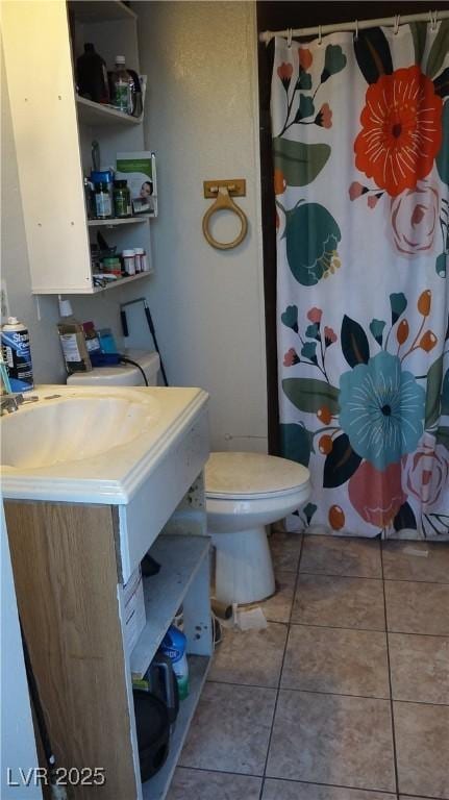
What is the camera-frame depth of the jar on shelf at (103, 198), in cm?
187.9
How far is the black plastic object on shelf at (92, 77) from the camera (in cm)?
183.7
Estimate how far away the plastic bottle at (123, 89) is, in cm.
199.5
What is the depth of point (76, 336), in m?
1.864
